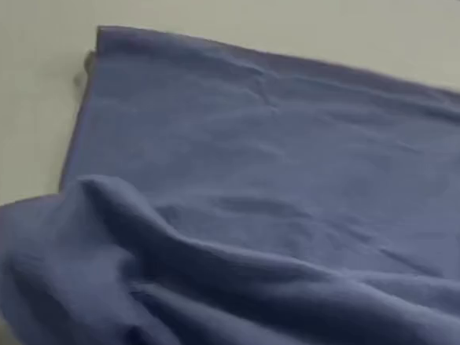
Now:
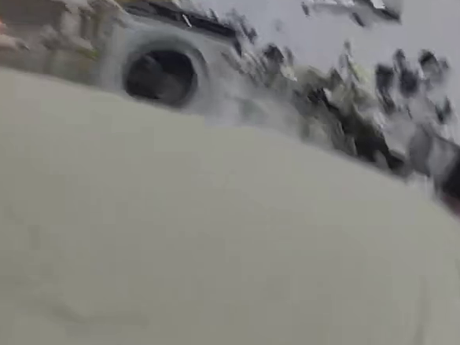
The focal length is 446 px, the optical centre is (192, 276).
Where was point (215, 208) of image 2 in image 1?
out of view
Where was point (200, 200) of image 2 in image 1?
out of view
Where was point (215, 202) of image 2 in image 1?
out of view
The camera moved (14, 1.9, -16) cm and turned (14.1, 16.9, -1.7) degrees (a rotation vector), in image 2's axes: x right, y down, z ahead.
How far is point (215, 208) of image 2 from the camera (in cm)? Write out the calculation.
In image 1: out of view, so can't triangulate
Estimated depth ≈ 58.5 cm
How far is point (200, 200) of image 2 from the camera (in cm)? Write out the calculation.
In image 1: out of view, so can't triangulate
Estimated depth ≈ 59.5 cm
